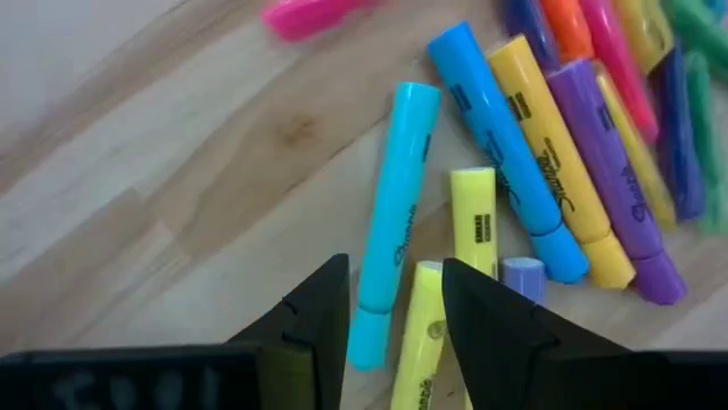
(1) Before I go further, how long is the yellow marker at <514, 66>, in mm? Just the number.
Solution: 117
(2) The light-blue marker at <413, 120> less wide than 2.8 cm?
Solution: yes
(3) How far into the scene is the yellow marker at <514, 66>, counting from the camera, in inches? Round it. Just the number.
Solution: 6
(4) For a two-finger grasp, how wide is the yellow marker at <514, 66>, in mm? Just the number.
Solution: 16
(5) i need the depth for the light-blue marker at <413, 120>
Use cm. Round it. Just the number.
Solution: 14
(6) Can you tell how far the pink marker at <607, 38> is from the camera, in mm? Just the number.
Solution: 153
